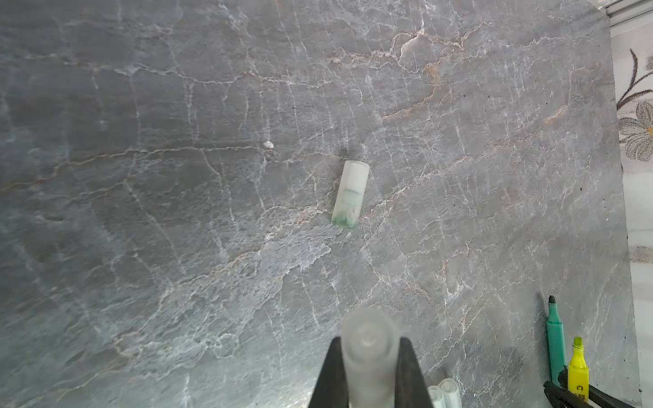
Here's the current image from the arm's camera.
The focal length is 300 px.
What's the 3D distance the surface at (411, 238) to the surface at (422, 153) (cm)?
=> About 5.9cm
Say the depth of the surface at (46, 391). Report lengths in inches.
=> About 4.9in
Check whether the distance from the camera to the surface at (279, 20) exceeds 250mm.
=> No
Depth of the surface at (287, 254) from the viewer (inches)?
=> About 6.4in
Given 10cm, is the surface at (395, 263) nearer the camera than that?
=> No
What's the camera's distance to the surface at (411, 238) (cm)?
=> About 20.3cm
